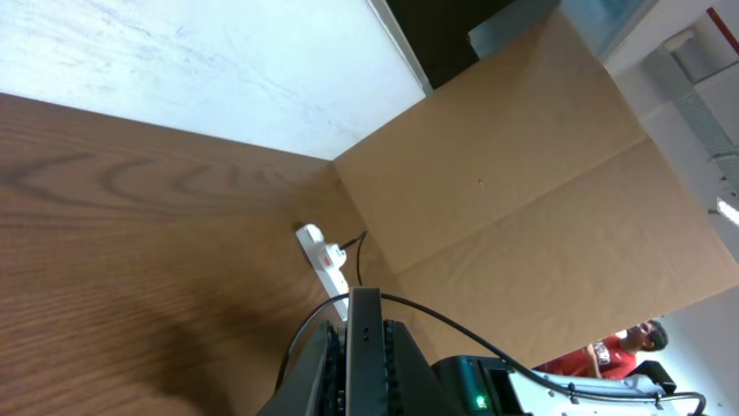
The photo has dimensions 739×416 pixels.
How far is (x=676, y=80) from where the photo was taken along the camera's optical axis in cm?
256.8

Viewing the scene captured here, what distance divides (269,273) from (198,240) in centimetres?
14.1

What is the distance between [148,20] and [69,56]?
8.9cm

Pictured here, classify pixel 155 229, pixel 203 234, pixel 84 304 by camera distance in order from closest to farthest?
pixel 84 304 → pixel 155 229 → pixel 203 234

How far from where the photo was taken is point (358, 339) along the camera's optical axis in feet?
0.275

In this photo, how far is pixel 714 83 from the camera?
2.443m

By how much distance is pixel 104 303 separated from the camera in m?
0.363

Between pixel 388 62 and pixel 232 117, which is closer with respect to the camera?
pixel 232 117

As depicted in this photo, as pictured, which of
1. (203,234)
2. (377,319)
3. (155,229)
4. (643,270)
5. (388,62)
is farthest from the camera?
(643,270)

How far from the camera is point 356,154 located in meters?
1.167

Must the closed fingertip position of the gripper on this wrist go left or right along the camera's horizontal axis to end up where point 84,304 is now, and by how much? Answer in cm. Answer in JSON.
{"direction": "left", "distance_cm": 26.8}

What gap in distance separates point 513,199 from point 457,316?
0.367m

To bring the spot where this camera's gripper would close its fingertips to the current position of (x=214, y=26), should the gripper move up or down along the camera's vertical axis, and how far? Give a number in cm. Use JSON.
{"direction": "up", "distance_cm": 25.0}

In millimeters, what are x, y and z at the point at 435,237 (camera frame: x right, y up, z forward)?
(186, -86, 1102)

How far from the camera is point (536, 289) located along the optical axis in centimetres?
101.1

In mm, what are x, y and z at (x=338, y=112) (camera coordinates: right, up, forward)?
(-77, 219, 860)

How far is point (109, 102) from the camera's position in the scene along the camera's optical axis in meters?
0.477

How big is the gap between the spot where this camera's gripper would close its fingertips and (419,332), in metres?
1.042

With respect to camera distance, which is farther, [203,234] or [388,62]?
[388,62]

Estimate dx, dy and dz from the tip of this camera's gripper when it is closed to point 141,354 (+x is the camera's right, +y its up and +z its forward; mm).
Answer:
(-228, -111, 272)

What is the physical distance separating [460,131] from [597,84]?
0.358 meters

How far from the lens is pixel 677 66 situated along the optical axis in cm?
256.2

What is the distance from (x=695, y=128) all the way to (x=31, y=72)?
3367mm

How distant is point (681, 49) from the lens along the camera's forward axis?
2.579m

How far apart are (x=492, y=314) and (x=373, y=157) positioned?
0.571m

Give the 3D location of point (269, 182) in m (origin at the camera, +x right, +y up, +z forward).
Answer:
(-0.216, 0.055, 0.788)
